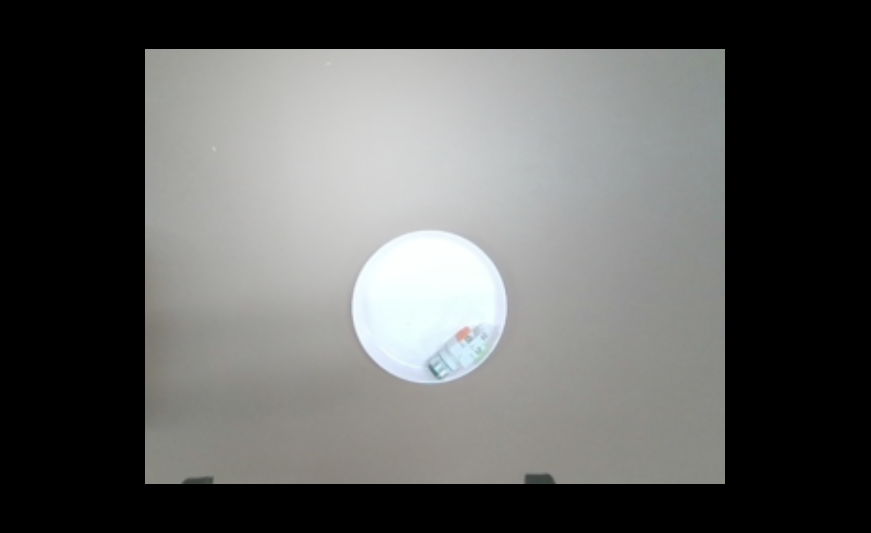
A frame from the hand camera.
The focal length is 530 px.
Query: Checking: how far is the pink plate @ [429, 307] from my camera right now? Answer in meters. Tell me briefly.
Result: The pink plate @ [429, 307] sits about 0.637 m away.
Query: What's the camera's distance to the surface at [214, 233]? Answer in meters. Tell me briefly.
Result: Its depth is about 0.622 m.
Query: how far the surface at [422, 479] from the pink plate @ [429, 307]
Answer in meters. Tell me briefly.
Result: They're about 0.222 m apart.
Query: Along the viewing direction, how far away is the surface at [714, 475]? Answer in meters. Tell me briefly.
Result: Its depth is about 0.678 m.
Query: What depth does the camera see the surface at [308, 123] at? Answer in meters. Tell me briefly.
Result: Around 0.619 m.
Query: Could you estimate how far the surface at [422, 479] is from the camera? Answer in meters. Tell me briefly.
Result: Around 0.658 m.
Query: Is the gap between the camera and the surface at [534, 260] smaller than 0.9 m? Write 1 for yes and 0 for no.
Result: 1
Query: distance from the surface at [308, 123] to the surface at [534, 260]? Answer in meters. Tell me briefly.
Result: It's about 0.314 m.
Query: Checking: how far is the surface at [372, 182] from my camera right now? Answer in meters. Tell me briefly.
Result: About 0.628 m from the camera.
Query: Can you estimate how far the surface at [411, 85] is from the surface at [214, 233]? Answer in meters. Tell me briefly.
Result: Around 0.293 m, point to point.
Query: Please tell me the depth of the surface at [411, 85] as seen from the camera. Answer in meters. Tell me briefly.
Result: Close to 0.623 m.
